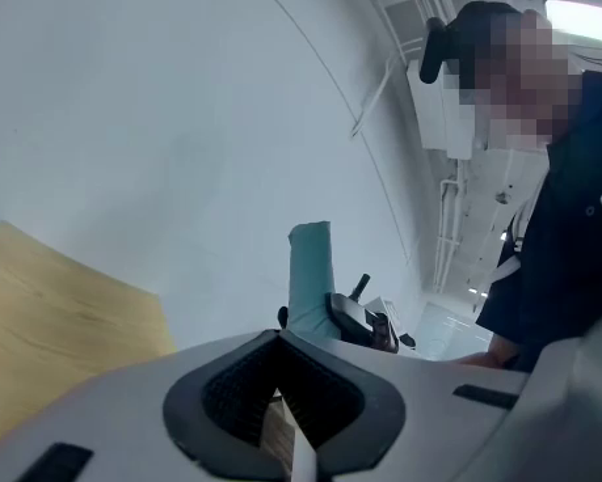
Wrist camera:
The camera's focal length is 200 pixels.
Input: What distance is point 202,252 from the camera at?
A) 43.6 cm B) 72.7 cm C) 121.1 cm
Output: B
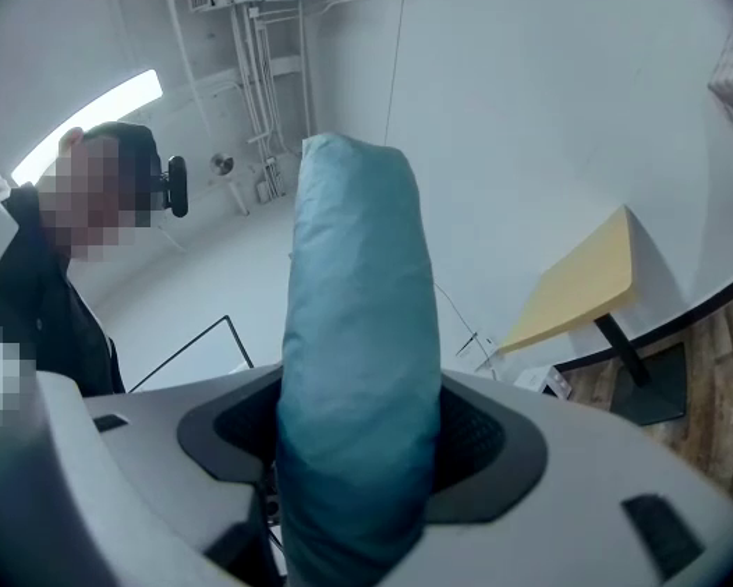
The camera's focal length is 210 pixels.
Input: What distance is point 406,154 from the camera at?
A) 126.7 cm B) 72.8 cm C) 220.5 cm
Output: A
